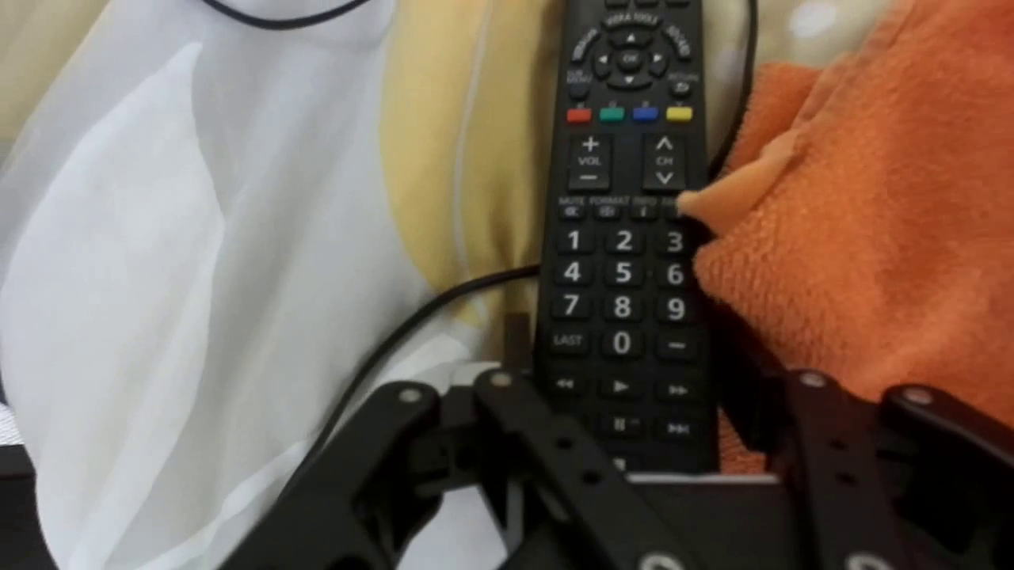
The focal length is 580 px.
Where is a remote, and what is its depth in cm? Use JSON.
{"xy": [621, 329], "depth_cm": 16.2}
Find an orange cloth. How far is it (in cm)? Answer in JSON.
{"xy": [857, 212], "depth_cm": 14.2}
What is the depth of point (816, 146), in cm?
15.0
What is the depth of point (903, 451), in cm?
11.3
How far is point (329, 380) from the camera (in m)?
0.188
